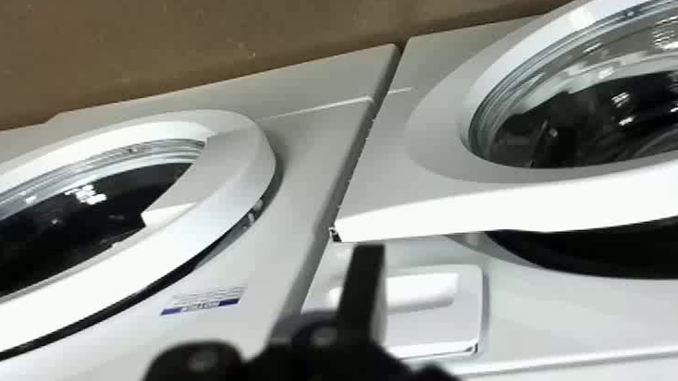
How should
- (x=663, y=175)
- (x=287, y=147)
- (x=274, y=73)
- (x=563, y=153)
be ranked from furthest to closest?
(x=274, y=73) > (x=287, y=147) > (x=563, y=153) > (x=663, y=175)

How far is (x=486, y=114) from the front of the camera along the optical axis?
2.312 ft

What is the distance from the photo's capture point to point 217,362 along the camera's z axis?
11.1 cm

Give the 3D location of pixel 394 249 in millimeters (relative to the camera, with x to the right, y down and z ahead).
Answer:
(47, 50, 572)

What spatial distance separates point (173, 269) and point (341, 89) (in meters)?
0.430

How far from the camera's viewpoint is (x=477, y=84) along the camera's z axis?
2.338 feet

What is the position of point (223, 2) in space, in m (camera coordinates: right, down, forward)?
(-0.191, -0.319, 1.190)

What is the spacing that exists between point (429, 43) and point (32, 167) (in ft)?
1.925

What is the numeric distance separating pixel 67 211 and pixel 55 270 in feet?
0.427

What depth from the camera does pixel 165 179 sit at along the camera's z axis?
94.3 cm

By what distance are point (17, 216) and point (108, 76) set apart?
419 mm

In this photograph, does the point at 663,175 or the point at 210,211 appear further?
the point at 210,211

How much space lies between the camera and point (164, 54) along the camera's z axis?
1261 mm

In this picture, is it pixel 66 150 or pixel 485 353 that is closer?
pixel 485 353

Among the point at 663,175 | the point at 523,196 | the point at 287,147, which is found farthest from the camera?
the point at 287,147

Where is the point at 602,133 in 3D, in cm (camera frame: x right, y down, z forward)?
(28.9, -6.3, 71.4)

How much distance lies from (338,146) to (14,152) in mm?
689

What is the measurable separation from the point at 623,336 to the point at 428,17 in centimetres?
80.5

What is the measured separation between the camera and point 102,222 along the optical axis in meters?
0.930

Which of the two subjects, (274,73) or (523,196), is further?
(274,73)

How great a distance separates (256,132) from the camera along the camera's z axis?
797 millimetres

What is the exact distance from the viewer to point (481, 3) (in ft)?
3.596

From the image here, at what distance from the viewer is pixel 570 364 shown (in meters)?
0.413
